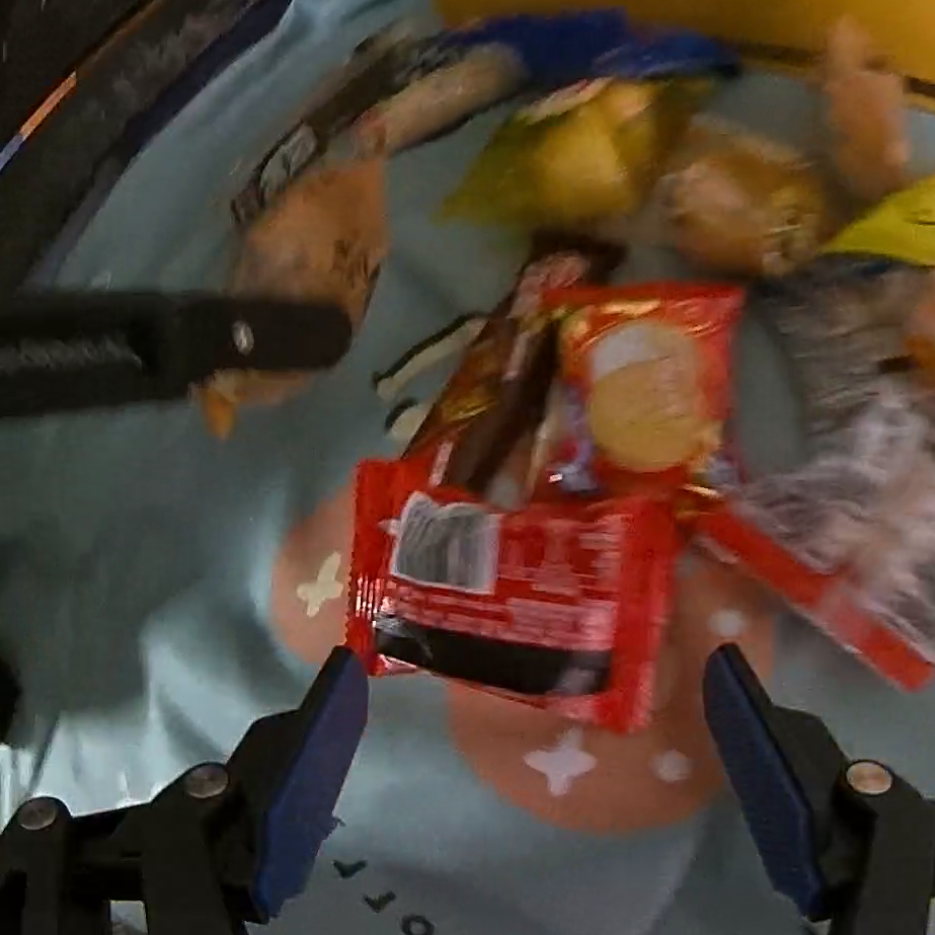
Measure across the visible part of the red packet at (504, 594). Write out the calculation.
Physical span ≈ 8.3 cm
Endpoints: (351, 571), (666, 619)
Apparent span = √((666 − 351)² + (619 − 571)²) = 319 px
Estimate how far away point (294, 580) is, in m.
0.20
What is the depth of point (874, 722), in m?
0.13
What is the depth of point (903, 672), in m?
0.13
